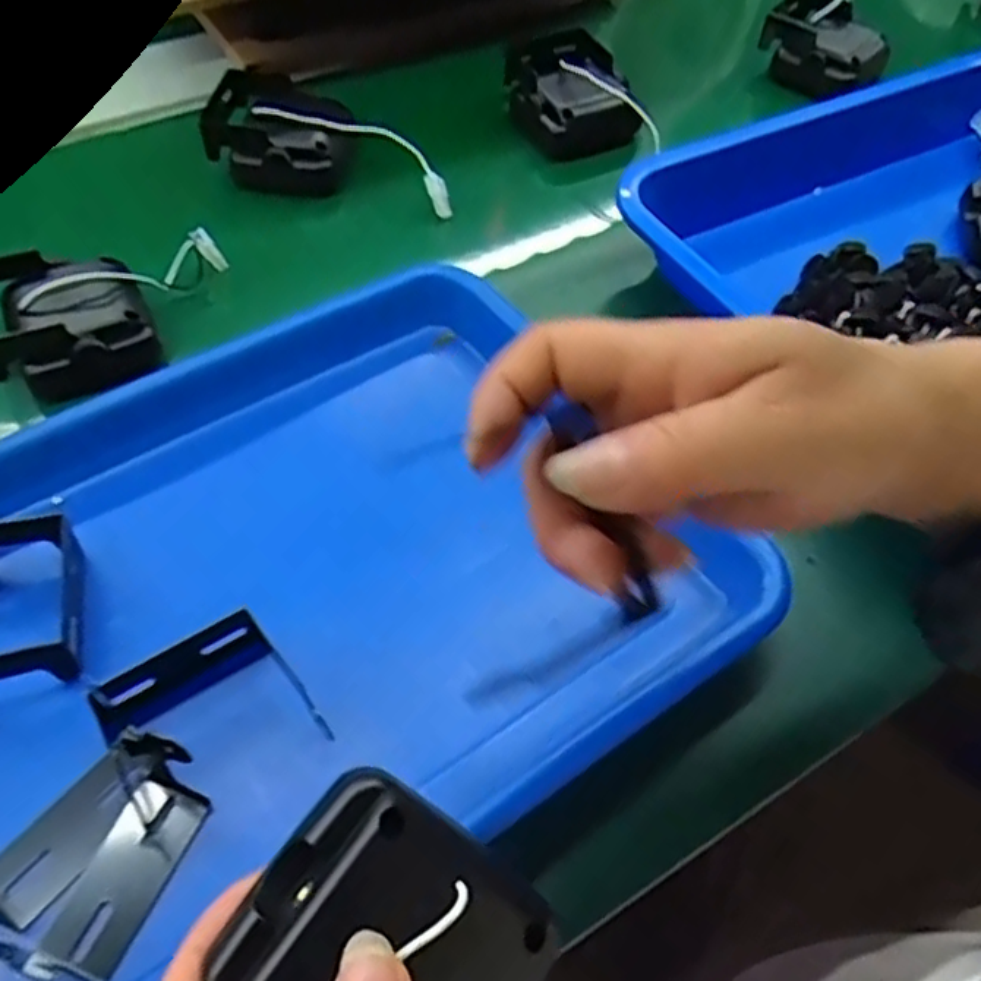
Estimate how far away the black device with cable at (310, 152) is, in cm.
53.3
